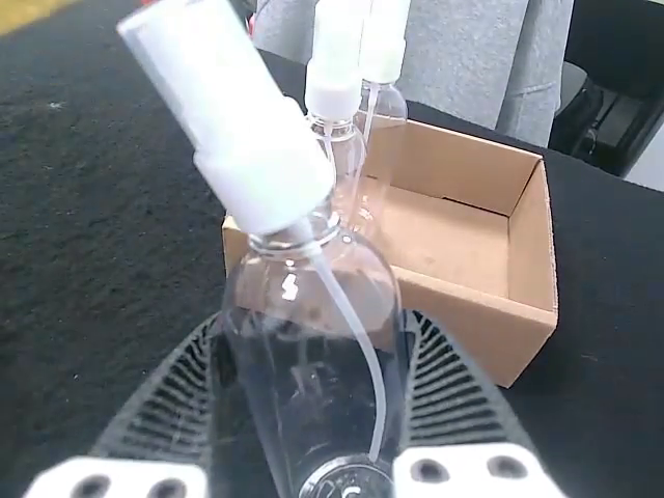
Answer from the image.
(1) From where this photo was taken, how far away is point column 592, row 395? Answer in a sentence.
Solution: Point column 592, row 395 sits 234 mm from the camera.
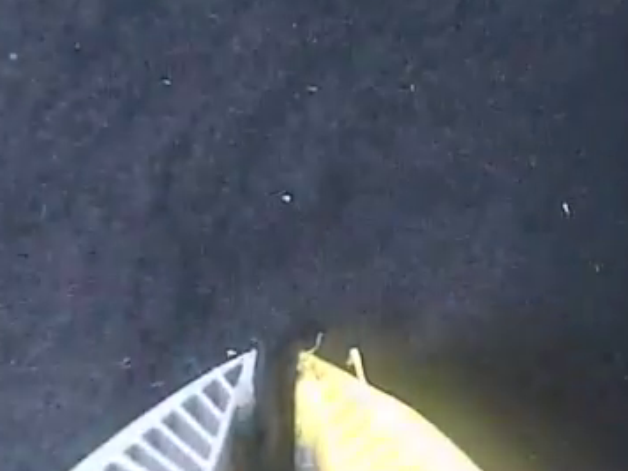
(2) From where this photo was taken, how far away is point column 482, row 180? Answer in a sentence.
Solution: Point column 482, row 180 sits 146 mm from the camera.
